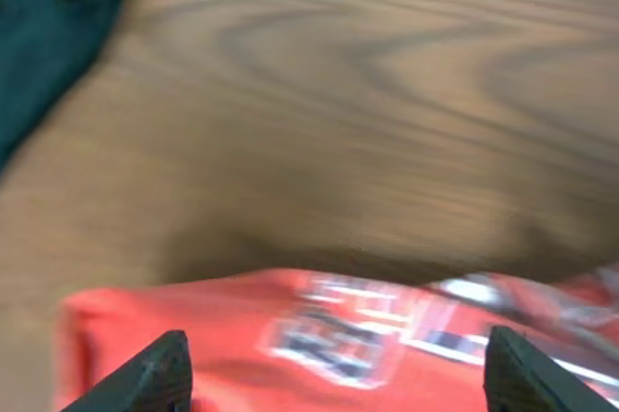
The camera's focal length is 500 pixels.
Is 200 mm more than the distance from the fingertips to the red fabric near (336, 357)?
Yep.
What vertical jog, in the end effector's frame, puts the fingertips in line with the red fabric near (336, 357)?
Down by 91 mm.
